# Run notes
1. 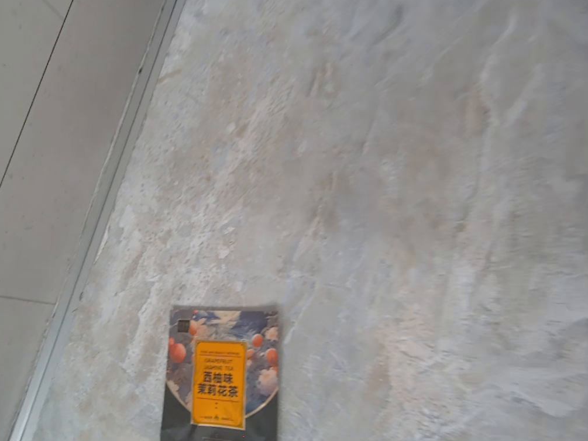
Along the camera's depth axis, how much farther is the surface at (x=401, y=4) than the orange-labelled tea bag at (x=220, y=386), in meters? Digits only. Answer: 0.046
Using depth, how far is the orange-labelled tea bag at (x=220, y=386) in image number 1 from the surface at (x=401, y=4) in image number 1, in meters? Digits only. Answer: 0.270
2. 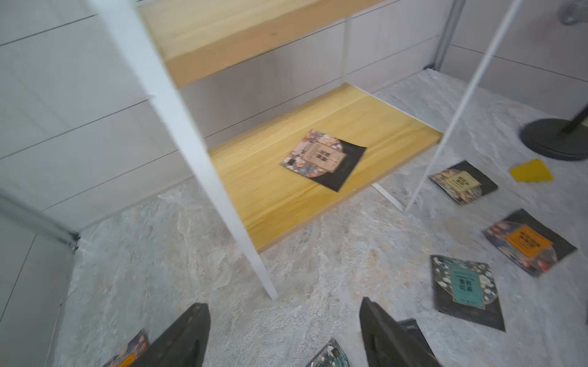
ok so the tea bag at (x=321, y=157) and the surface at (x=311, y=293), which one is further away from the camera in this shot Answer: surface at (x=311, y=293)
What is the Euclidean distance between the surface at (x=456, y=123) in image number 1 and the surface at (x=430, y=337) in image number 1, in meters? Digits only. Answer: 0.124
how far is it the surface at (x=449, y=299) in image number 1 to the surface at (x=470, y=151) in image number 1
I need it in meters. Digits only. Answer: 0.085
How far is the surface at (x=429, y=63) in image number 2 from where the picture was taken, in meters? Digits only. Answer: 0.664
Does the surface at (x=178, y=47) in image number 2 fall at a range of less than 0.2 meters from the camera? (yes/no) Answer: yes
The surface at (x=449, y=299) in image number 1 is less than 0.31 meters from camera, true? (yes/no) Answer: yes
